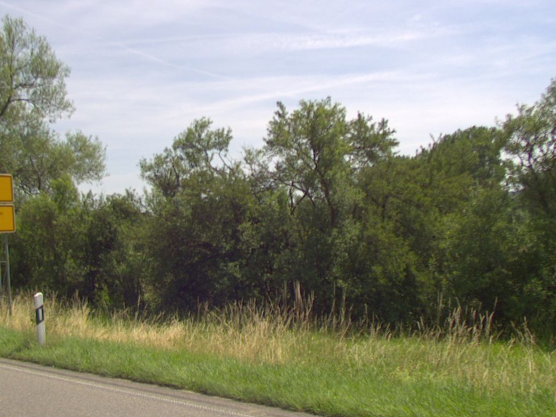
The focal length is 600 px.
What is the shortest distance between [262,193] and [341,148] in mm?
5304

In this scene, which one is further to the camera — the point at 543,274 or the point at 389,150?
the point at 389,150

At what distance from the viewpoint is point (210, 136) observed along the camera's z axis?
2194 centimetres

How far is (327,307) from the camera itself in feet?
60.0

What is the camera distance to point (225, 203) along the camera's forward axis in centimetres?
1786

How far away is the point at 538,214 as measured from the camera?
1596 centimetres

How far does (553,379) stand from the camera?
10.2m

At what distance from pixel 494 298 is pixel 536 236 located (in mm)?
1786

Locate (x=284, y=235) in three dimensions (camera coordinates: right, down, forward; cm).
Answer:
(16, 85, 1934)

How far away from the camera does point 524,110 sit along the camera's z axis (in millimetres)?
16846

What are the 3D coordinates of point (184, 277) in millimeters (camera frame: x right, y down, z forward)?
(-3009, 2142, 18978)

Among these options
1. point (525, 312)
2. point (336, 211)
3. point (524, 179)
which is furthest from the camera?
point (336, 211)

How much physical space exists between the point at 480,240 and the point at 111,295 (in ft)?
43.2

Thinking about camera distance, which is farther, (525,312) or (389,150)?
(389,150)

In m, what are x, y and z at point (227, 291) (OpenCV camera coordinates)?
(-1.55, 2.44, 18.11)

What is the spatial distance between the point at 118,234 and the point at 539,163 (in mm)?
13938

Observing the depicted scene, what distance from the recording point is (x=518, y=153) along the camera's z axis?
16475 mm

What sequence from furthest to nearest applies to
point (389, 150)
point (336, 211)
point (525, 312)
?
point (389, 150)
point (336, 211)
point (525, 312)

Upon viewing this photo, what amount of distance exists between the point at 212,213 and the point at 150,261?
7.96ft

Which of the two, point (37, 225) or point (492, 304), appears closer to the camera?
point (492, 304)

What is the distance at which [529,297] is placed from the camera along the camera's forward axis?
15038mm

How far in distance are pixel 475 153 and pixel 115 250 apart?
13021 mm

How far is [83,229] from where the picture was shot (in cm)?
2242
